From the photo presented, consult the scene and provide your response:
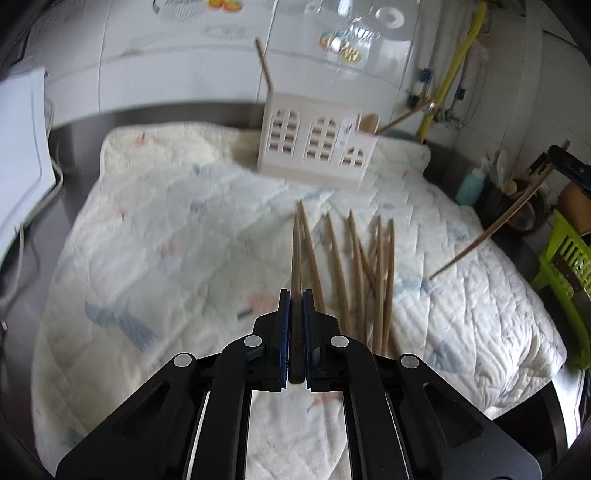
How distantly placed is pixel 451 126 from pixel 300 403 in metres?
0.693

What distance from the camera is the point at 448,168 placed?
62.8 cm

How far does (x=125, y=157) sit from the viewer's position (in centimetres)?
30.7

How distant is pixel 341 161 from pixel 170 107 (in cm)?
32.4

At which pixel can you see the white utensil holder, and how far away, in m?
[314,142], 0.336 m

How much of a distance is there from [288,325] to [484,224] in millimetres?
623

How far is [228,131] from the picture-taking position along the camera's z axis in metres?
0.356

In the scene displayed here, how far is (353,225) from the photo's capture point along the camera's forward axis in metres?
0.298

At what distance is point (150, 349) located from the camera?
0.423 feet

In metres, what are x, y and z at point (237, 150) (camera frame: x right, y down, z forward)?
(-0.112, -0.164, 0.388)

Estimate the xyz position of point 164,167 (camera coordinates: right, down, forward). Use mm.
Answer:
(-232, -125, 333)

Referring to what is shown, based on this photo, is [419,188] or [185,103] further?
[419,188]

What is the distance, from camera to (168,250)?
0.206 metres

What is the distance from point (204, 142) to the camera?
36.2cm

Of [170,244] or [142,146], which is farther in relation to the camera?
[142,146]

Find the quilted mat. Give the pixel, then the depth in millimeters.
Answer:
[185, 240], 223 millimeters

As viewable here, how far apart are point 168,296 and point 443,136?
2.544 ft

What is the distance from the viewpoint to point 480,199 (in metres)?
0.485

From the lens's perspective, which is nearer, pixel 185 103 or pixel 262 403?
pixel 262 403
